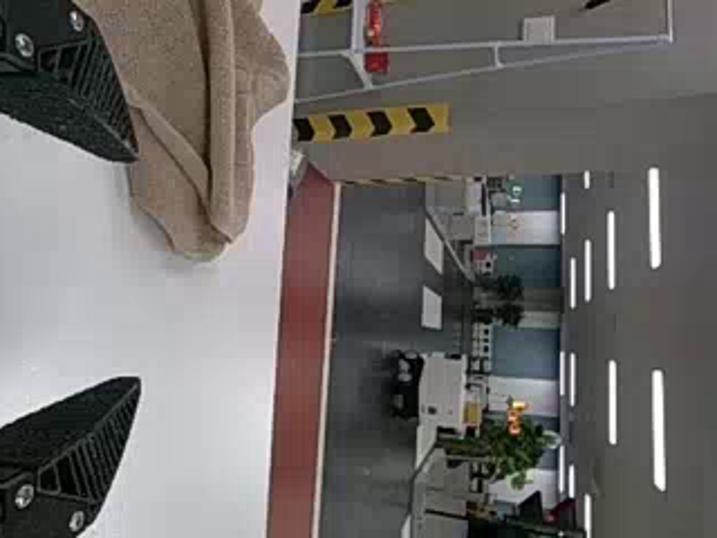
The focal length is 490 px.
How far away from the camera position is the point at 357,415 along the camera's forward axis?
3.784 metres

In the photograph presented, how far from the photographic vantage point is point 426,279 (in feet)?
22.472

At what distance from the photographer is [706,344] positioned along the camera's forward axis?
4398 mm

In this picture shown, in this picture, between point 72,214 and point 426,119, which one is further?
point 426,119

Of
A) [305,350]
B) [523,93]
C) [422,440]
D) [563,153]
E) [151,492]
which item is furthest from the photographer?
[422,440]

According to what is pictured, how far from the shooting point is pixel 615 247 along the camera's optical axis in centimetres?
793.4

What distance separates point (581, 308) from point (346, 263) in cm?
862.6

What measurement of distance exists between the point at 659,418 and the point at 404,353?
2.847 metres

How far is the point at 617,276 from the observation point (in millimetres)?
7796

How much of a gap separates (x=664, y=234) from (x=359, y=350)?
3.981m

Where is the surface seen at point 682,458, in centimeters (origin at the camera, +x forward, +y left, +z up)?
(488.3, -311.0, -182.7)

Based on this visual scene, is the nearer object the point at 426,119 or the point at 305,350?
the point at 426,119

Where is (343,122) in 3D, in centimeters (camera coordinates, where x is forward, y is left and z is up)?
(227.8, 7.2, 68.8)

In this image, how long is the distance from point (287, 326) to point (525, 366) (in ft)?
37.846

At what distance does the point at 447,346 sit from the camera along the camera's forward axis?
882.6 centimetres

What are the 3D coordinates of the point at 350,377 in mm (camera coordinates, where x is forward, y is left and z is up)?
(3604, 65, -803)

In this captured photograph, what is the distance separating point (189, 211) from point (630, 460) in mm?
7773

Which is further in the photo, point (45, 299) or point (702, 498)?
point (702, 498)

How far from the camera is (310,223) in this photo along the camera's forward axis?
2.796 metres

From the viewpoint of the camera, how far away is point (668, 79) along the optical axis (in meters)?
1.895

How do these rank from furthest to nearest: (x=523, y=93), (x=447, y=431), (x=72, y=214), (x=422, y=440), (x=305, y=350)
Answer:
(x=447, y=431) → (x=422, y=440) → (x=305, y=350) → (x=523, y=93) → (x=72, y=214)

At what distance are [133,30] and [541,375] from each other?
13.549 m

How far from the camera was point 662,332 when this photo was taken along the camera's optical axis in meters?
5.579
